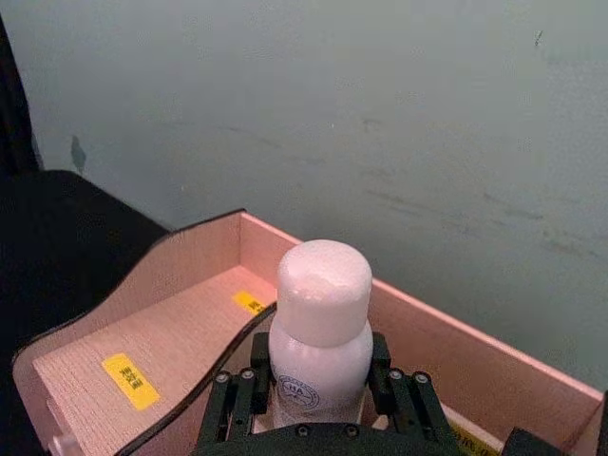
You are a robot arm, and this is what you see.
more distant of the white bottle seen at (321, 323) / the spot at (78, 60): spot at (78, 60)
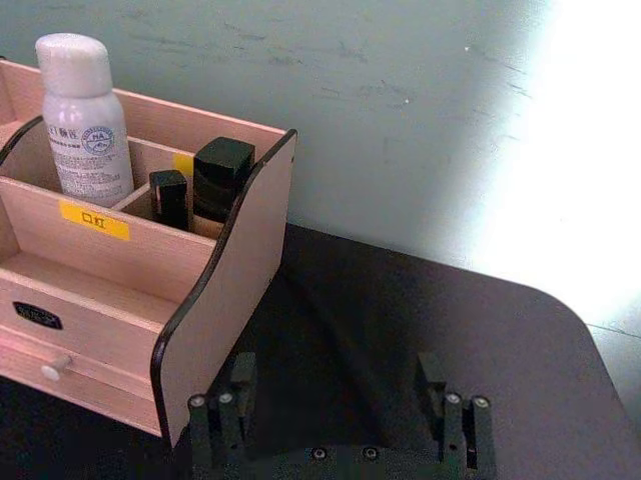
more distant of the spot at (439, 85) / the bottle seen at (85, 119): spot at (439, 85)
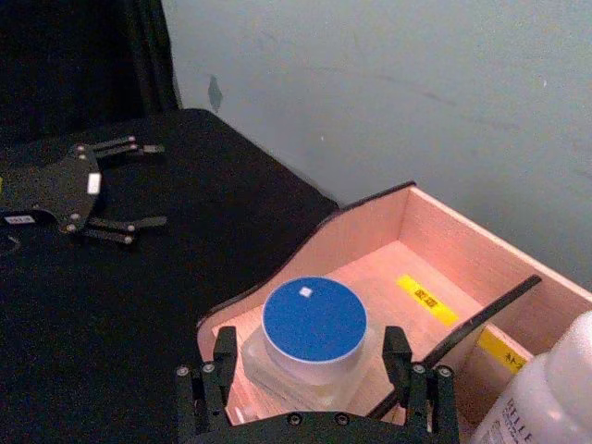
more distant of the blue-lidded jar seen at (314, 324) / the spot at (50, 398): spot at (50, 398)
